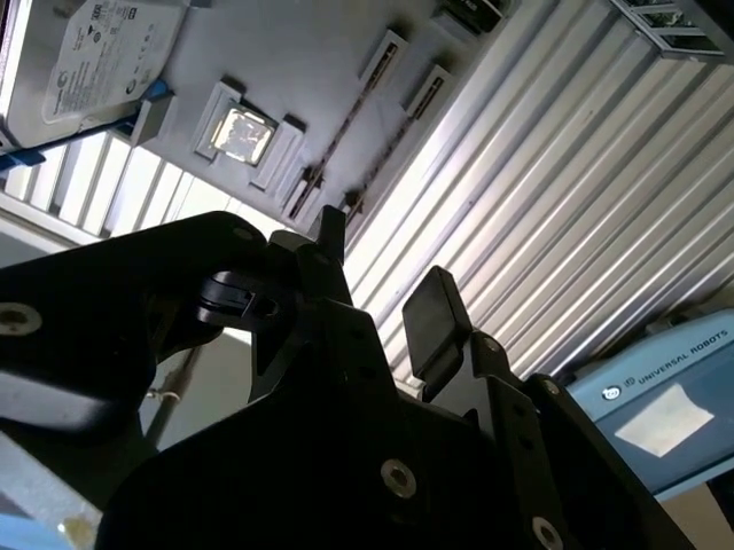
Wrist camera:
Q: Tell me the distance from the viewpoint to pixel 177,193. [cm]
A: about 34.9 centimeters
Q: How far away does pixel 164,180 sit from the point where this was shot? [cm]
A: about 34.4 centimeters
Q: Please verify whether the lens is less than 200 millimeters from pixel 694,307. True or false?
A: false
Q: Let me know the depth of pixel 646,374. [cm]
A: about 39.2 centimeters
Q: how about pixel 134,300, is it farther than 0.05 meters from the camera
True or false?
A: true
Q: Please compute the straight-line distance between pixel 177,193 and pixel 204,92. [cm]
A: about 8.3 centimeters
